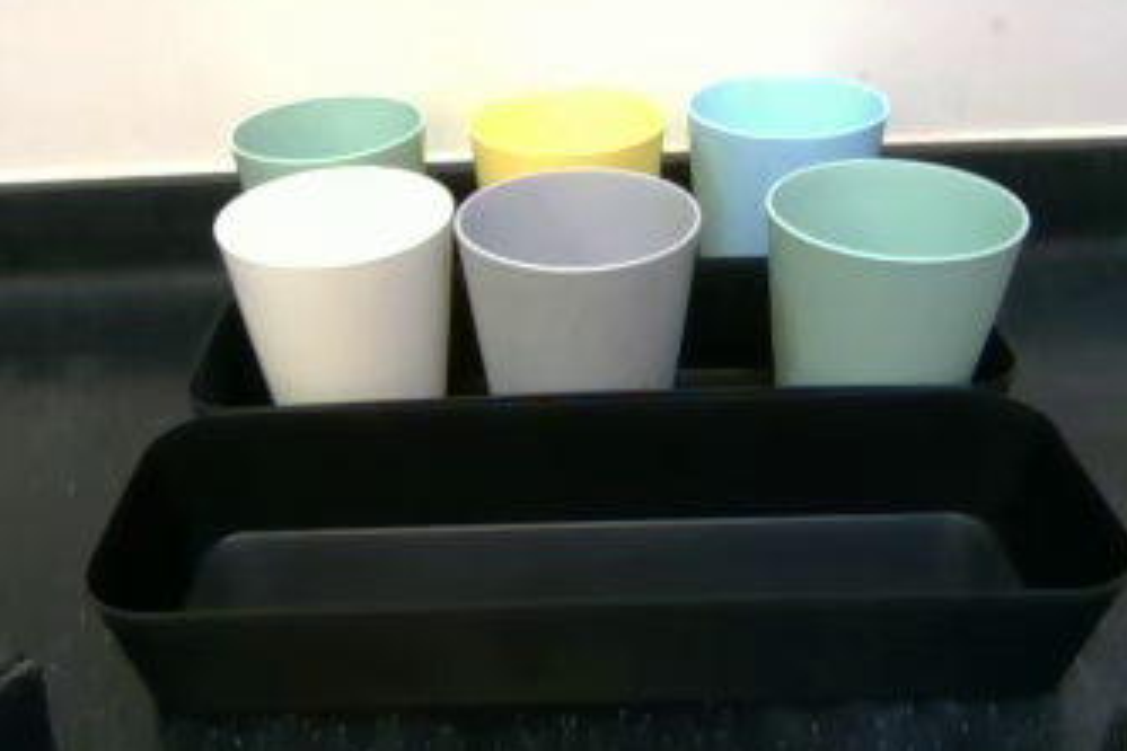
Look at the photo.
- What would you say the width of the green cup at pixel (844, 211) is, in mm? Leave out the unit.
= 66
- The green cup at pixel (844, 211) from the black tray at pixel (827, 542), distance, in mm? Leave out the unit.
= 110
